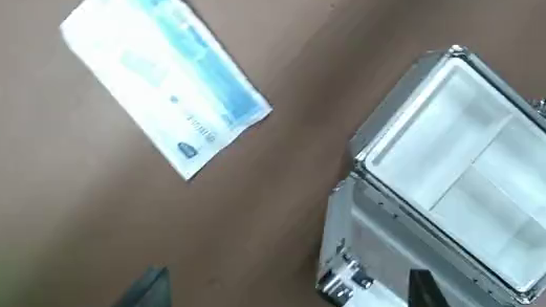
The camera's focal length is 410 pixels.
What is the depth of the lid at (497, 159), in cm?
41.3
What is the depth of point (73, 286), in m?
0.556
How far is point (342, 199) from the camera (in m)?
0.362
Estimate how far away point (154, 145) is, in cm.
52.3
